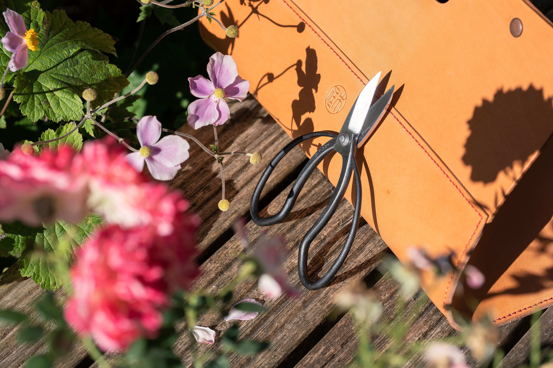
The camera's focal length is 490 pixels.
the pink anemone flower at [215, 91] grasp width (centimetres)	6
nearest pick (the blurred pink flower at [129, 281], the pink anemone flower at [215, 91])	blurred pink flower
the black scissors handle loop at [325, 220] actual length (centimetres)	12
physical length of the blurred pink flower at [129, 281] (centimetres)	7
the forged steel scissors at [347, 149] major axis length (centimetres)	17
